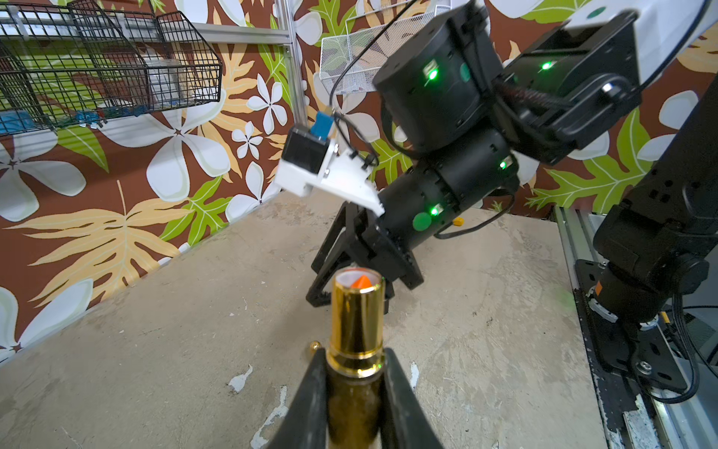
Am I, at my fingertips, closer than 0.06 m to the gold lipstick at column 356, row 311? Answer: yes
